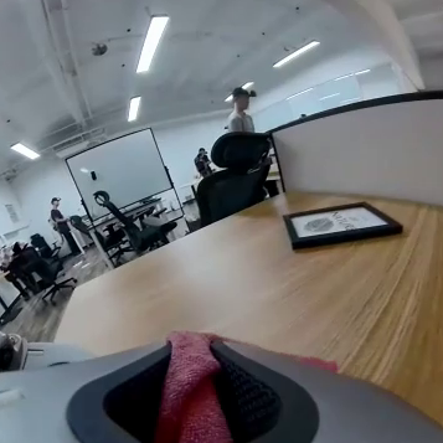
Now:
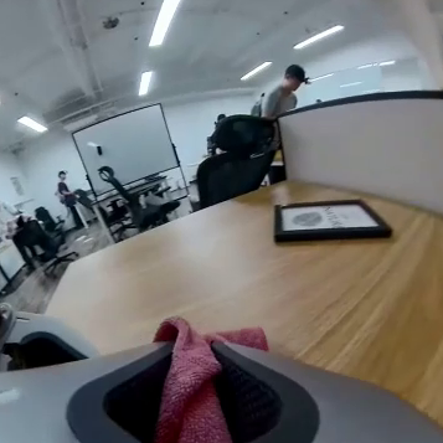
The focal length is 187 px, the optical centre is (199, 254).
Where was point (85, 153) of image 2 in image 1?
[78, 178]
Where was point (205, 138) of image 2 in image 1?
[193, 160]
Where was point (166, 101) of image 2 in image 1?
[156, 125]
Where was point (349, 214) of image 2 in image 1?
[357, 216]
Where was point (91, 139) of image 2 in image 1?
[84, 165]
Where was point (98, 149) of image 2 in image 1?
[92, 174]
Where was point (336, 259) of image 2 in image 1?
[357, 260]
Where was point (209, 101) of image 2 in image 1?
[197, 123]
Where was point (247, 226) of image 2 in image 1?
[256, 238]
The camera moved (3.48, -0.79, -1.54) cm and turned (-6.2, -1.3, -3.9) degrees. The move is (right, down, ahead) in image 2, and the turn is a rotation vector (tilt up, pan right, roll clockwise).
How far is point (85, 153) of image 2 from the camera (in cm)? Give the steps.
Same point in image 1: (78, 178)
Lens distortion: too large to triangulate
Depth ≈ 205.4 cm
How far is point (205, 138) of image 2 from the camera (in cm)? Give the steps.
Same point in image 1: (193, 160)
Lens distortion: too large to triangulate
Depth ≈ 506.4 cm
